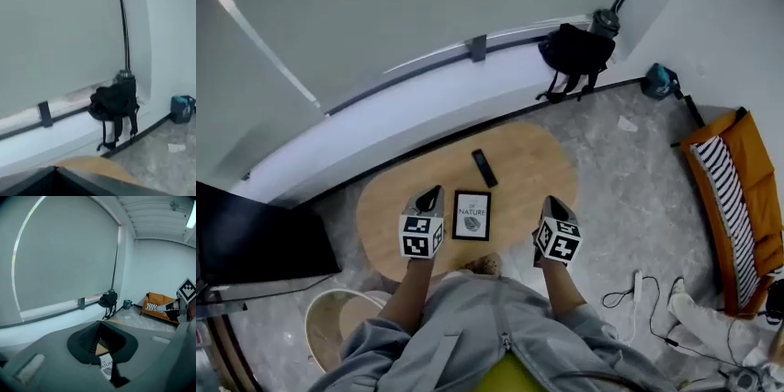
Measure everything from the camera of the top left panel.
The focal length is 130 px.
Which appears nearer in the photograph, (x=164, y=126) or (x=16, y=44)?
(x=16, y=44)

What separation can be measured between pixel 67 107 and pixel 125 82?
54.2 cm

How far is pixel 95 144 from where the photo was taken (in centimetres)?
104.8

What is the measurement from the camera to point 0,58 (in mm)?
648

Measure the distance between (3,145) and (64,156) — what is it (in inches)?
18.75

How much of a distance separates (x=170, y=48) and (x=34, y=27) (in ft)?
4.36

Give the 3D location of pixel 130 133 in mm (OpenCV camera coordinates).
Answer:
(308, 319, 1229)

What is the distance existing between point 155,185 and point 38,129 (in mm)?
1068

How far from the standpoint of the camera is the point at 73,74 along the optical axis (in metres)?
1.01

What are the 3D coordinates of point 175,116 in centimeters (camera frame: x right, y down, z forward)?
(100.2, 22.7, 168.9)

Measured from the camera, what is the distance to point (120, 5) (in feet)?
3.76

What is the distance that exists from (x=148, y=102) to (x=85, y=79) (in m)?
0.68

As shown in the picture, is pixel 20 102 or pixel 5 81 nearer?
pixel 5 81

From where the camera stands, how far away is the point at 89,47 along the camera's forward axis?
3.441 feet

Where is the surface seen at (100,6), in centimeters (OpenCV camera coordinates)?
(6.5, -76.2, 102.1)

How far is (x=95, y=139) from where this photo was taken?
1017 mm

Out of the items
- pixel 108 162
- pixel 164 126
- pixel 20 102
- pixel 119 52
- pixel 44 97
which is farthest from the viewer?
pixel 164 126

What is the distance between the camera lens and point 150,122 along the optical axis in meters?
1.49

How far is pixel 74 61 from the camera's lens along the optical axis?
99.5 centimetres

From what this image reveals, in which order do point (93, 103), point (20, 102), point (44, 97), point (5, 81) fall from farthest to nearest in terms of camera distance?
point (93, 103), point (44, 97), point (20, 102), point (5, 81)

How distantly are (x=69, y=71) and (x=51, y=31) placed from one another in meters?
0.32

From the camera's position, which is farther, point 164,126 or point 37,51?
point 164,126

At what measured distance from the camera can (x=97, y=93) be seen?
1.00m
